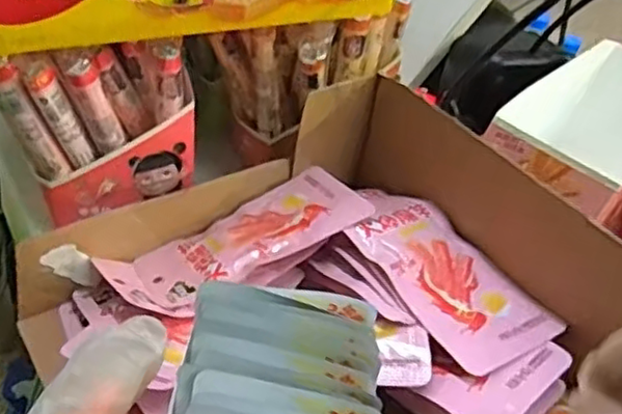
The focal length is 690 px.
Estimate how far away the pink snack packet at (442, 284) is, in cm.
40.3
